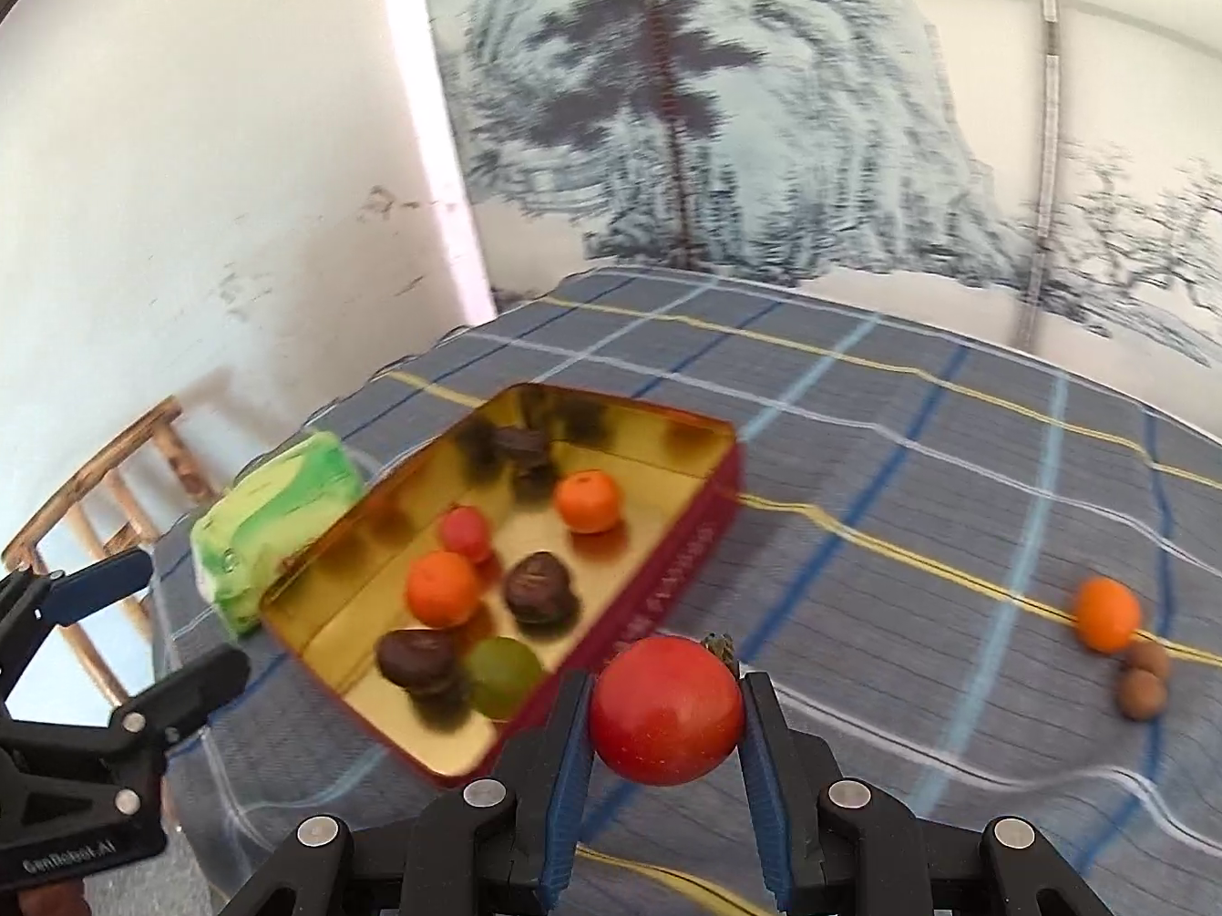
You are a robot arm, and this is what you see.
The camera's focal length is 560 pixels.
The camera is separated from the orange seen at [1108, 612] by 21.3 centimeters.
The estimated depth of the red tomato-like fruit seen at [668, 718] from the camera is 10.1 centimeters.
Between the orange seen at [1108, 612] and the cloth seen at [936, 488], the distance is 14.4 centimeters.
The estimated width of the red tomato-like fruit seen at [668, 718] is 3.1 centimeters.
